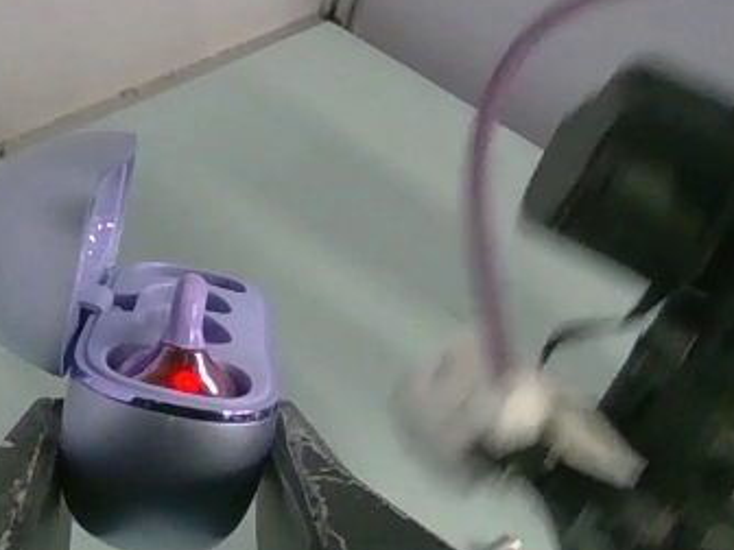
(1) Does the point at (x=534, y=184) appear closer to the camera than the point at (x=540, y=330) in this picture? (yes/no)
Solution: Yes
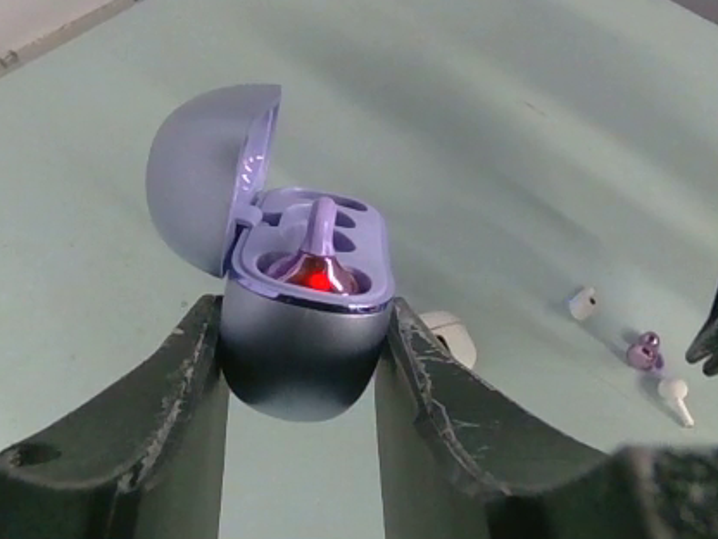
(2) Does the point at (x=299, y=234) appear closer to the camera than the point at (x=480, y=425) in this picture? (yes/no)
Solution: No
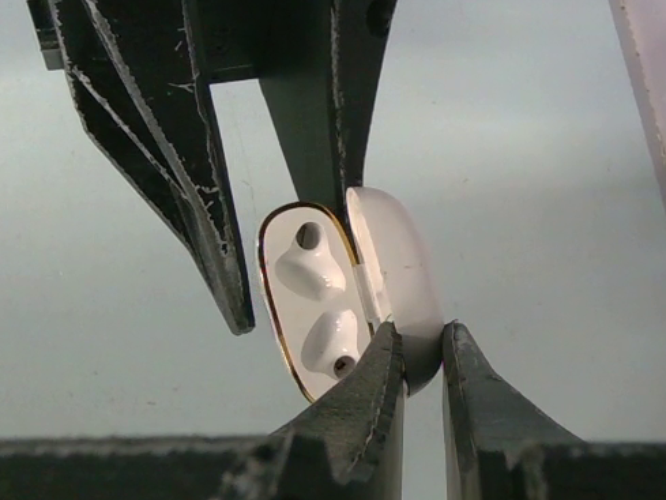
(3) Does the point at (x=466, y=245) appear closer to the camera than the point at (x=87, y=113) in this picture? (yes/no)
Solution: No
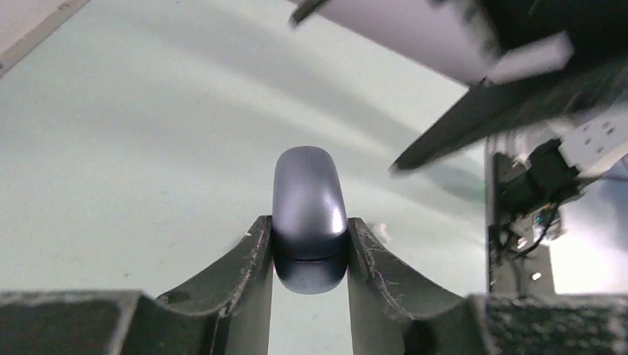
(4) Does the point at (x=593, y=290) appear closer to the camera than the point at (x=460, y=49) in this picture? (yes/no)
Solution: Yes
